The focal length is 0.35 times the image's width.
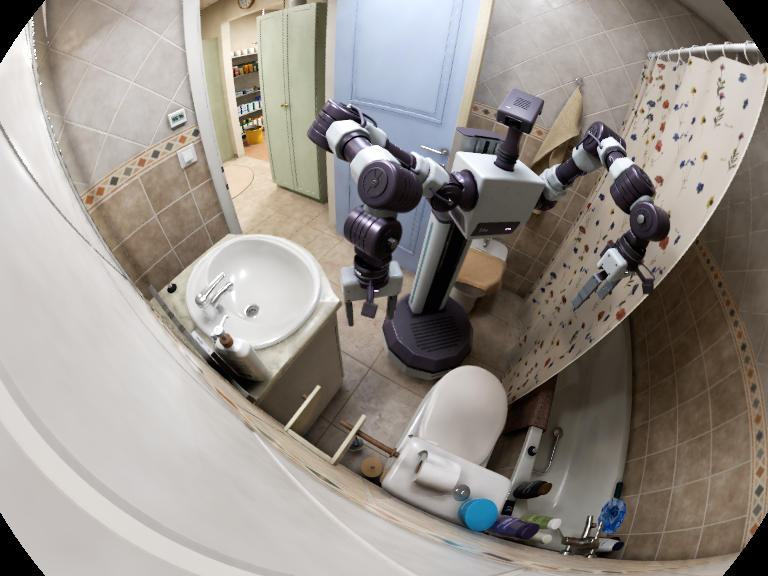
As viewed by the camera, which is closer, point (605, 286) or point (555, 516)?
point (605, 286)

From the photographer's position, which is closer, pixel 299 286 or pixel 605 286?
pixel 605 286

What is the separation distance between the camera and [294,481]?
0.394 ft

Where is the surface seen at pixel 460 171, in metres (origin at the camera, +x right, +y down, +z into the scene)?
(0.231, -0.351, 0.734)

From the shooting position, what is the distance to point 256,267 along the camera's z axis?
1031 mm

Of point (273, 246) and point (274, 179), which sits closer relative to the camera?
point (273, 246)

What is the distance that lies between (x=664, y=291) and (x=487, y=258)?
4.255ft

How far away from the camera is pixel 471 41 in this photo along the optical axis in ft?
2.584

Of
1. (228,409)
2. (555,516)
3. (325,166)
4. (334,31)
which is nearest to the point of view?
(228,409)

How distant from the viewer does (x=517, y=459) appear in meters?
0.909

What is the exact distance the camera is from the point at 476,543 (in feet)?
0.778

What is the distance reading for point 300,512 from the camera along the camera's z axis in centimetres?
7.0

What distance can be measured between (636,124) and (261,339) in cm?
172.4

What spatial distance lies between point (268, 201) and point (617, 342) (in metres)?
3.330

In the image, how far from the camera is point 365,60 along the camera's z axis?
3.620ft

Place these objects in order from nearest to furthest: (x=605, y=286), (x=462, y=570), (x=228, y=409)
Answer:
(x=462, y=570) < (x=228, y=409) < (x=605, y=286)

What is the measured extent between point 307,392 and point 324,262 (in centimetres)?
122.2

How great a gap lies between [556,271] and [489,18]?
1.411 metres

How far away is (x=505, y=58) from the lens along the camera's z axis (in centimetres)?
95.8

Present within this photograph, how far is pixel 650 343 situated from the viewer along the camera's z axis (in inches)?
40.78

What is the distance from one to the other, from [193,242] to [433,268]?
3.834ft

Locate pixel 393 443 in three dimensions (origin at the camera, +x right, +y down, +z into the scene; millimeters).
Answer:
(51, 834, 1272)

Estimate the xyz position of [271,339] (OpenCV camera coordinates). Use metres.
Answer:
(-0.329, 0.151, 0.728)
